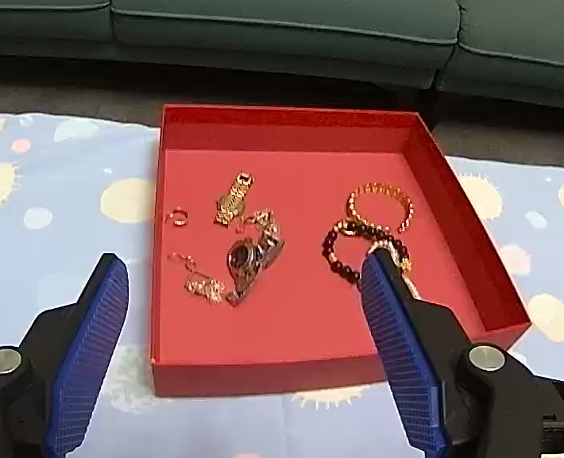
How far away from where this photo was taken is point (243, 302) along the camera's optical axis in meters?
0.340

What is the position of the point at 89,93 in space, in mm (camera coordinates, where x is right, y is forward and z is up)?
(-477, 1118, 326)

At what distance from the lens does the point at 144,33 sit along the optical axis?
861 millimetres

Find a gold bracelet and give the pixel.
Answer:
(381, 204)

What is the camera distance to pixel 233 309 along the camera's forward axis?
1.099ft

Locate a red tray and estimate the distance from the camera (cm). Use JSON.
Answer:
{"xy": [475, 236], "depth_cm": 36.2}

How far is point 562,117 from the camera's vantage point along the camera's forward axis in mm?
1352

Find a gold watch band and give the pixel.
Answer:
[234, 196]

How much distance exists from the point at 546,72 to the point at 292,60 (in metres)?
0.568

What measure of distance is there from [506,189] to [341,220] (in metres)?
0.191

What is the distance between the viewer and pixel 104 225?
36.5 cm

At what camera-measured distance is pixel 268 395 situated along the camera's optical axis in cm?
29.6

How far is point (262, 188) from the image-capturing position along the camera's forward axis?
0.419m

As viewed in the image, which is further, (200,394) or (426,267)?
(426,267)

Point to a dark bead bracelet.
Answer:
[336,248]

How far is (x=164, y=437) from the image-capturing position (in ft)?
0.876

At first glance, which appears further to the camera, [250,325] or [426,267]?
[426,267]

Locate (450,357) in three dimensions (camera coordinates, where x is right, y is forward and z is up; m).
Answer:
(0.031, 0.086, -0.025)

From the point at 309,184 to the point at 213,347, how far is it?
0.587ft

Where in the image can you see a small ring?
(177,217)

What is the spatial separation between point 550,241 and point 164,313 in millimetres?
348

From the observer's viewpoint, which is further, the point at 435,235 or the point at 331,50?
the point at 331,50
